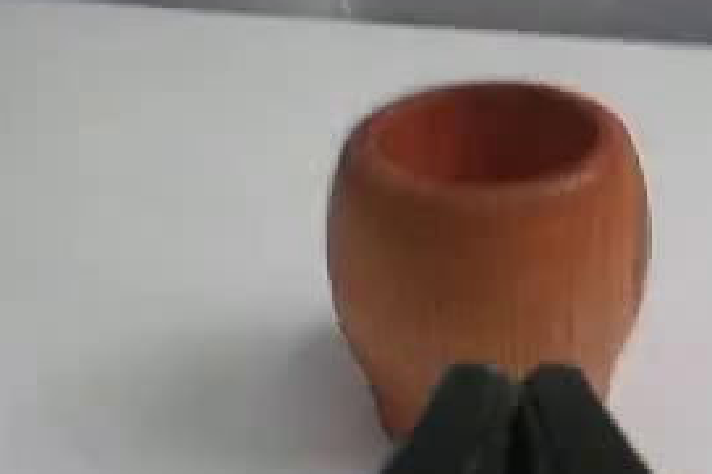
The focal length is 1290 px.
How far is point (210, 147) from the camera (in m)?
0.625
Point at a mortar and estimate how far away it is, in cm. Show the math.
Position in the image: (485, 231)
Edges: (331, 276), (647, 216)
Apparent size = sqrt((647 - 331)**2 + (276 - 216)**2) = 322 px
Real size ~ 10.0 cm
Distance from the camera = focal length * real size / apparent size = 1290 * 10.0 / 322 = 40.1 cm
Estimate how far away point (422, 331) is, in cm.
38.0
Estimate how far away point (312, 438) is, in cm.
43.8
